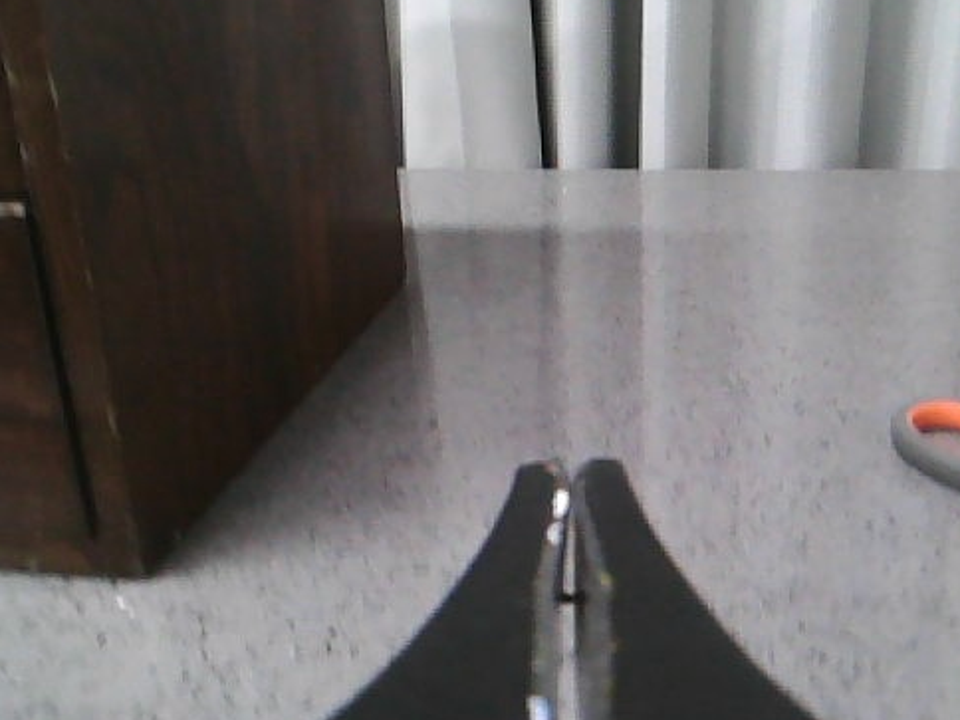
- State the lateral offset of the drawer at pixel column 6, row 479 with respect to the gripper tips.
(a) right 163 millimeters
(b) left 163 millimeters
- b
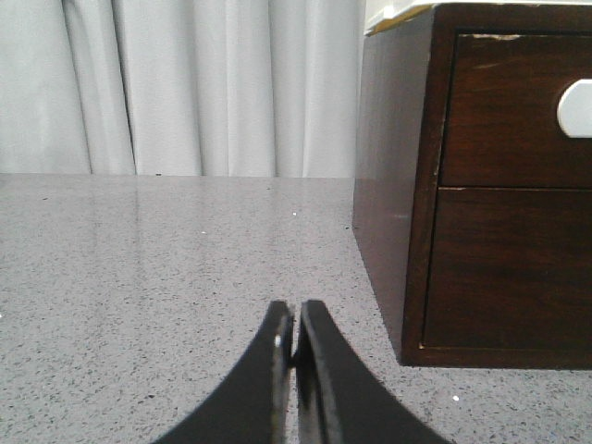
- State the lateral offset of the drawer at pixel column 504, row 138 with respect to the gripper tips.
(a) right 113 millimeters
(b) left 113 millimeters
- a
